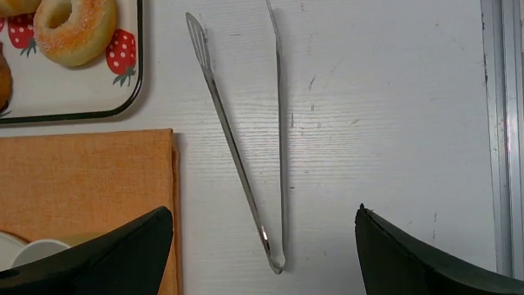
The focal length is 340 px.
The along-axis distance from the fingertips to the doughnut at (74, 24) works out to 10.4 in.
The arm's lateral step to align the jaws with the tray at (50, 92) is 10.3 in to the left.
The left/right gap between the gripper fingers and the doughnut at (74, 24) measures 8.2 in to the left.
Projected onto the approach axis, the distance from the fingertips to the tray at (50, 92) comes to 9.5 in.
